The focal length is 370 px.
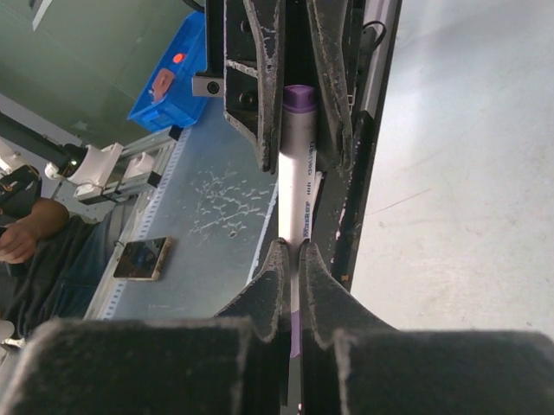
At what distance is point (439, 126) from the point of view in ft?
1.290

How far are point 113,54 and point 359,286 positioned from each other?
161.2 cm

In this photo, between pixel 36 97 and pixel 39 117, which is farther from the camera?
pixel 39 117

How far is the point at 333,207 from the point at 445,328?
18.9 centimetres

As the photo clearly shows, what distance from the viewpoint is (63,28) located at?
1.495 m

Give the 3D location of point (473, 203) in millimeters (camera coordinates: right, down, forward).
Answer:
(180, -4, 329)

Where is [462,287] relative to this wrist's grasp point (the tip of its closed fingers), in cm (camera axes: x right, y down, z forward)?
(14.8, 5.0, 15.3)

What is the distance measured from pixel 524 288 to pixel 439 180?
131 millimetres

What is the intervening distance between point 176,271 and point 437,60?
48.6 centimetres

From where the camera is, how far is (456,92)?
398 millimetres

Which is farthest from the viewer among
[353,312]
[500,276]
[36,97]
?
[36,97]

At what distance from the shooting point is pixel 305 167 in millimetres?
121

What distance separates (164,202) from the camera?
761mm

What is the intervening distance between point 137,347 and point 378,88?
0.508m

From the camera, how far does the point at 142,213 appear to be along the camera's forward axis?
81.0cm

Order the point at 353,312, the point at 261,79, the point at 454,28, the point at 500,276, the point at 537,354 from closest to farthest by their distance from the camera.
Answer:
the point at 537,354
the point at 353,312
the point at 261,79
the point at 500,276
the point at 454,28

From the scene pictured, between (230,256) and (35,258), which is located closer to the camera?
(230,256)

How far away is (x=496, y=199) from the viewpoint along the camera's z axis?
0.316 meters

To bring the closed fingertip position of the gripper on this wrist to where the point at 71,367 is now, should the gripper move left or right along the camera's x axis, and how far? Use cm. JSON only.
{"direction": "left", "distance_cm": 2.5}

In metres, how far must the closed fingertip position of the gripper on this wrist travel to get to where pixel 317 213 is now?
0.312

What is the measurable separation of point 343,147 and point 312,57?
3.1 centimetres

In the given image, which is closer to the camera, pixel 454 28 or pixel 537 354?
pixel 537 354

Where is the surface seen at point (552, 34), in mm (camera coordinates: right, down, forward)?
(273, -172, 349)

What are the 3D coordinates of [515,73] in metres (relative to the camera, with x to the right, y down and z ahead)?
(0.241, -0.136, 0.359)

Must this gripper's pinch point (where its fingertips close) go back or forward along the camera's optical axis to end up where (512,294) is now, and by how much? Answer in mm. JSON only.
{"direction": "forward", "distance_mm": 126}

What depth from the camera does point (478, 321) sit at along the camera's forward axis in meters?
0.283

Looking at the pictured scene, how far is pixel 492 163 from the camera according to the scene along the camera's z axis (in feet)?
1.092
